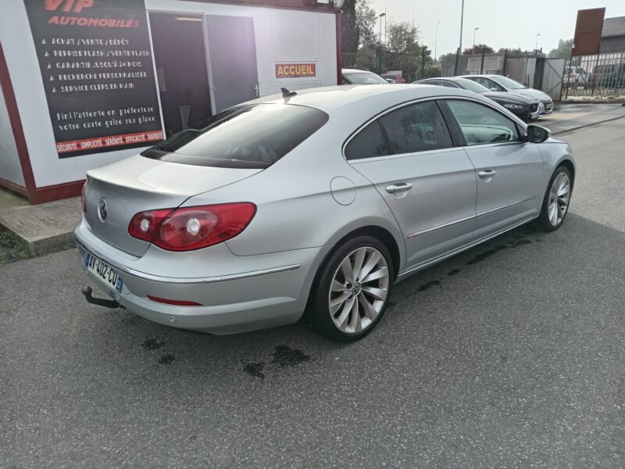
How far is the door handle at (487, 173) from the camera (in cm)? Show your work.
Edge pixels: (477, 175), (495, 172)
True size ≈ 12.5 cm
Apparent size = √((495 − 477)² + (175 − 172)²) = 18 px
Focal length ≈ 450 px
Distance from the camera = focal length × true size / apparent size = 450 × 12.5 / 18 = 312.5 cm
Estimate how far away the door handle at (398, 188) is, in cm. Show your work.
Edge pixels: (385, 190), (412, 185)
True size ≈ 15.6 cm
Apparent size = √((412 − 385)² + (190 − 185)²) = 27 px
Distance from the camera = focal length × true size / apparent size = 450 × 15.6 / 27 = 260.0 cm
